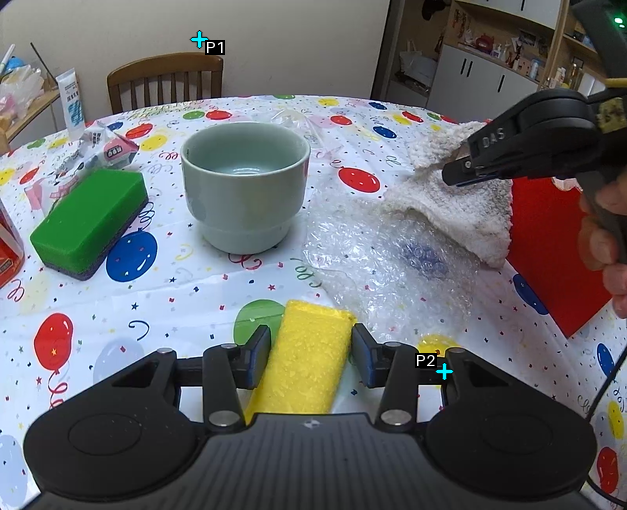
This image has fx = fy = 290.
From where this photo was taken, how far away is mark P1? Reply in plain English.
The estimated depth of mark P1 from the camera is 79.6cm.
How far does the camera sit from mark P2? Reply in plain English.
Looking through the camera, mark P2 is about 9.0cm away.
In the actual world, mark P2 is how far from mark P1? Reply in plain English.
The actual distance between mark P2 and mark P1 is close to 120.3cm.
